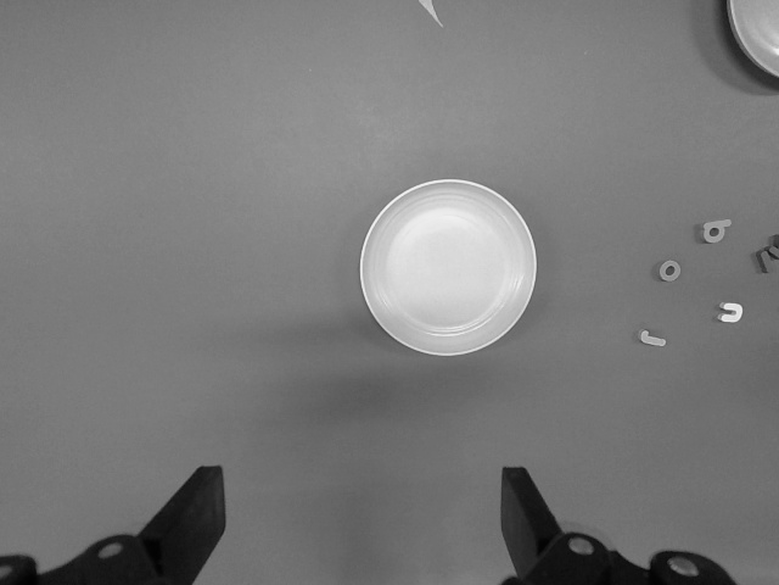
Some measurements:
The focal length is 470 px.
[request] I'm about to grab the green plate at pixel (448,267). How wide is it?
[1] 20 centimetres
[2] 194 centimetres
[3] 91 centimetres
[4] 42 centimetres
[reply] [1]
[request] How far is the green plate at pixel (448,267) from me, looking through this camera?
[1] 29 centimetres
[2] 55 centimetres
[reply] [2]
